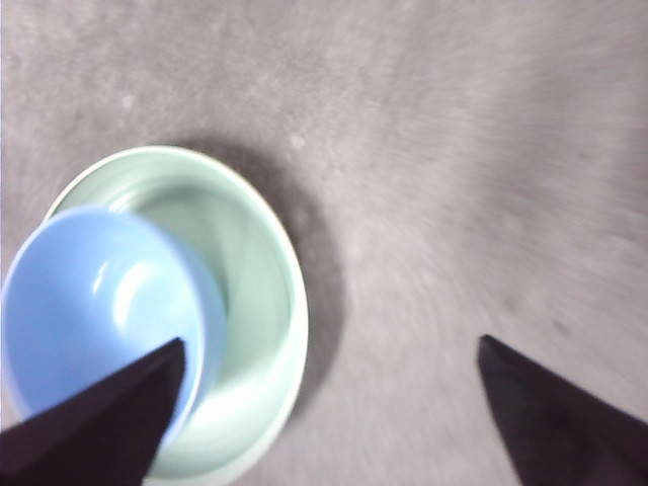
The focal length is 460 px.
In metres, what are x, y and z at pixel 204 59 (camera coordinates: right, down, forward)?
(-0.078, -0.112, 0.281)

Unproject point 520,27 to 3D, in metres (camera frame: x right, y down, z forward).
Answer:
(0.091, -0.103, 0.222)

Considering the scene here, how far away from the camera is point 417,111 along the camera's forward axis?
0.780 ft

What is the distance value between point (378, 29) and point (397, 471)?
234 mm

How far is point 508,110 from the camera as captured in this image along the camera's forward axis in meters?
0.224

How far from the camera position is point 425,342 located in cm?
23.7

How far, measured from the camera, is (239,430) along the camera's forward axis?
0.857ft

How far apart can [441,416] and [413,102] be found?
0.534ft

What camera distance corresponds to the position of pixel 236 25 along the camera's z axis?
273mm

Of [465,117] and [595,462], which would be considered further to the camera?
[465,117]

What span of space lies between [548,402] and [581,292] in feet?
0.479

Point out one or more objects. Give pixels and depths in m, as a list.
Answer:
- plate (258, 263): 0.261 m
- bowl (102, 305): 0.286 m

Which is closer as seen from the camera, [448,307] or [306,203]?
[448,307]

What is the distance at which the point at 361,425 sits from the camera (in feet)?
0.813

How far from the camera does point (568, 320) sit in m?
0.216

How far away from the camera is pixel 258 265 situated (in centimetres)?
26.1

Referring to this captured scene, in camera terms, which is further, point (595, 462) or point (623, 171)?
point (623, 171)

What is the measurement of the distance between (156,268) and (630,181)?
25.5cm
